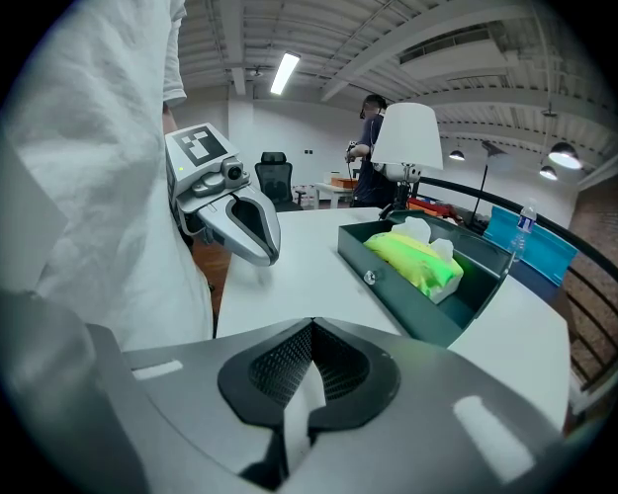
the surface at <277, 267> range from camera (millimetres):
258
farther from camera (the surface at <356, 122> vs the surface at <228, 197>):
surface at <356, 122>
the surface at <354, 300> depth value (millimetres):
194
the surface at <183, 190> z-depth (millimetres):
131
